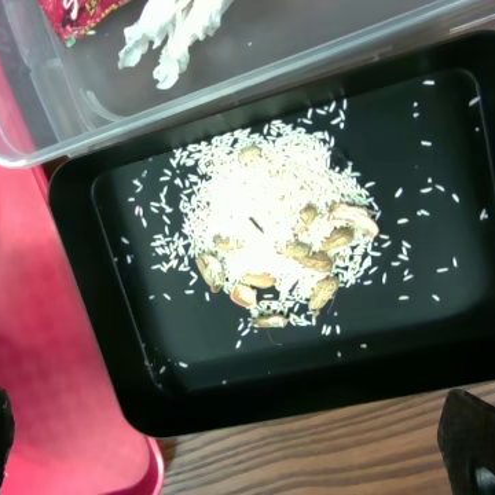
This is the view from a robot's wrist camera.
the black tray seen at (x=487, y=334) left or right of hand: right
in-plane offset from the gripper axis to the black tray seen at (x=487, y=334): right by 16.5 centimeters, then down by 9.7 centimeters
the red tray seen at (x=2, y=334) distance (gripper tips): 29.1 centimeters
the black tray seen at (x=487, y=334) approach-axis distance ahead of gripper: 16.2 centimeters
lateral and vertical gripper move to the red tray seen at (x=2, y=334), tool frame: left by 16.8 centimeters, then down by 12.7 centimeters
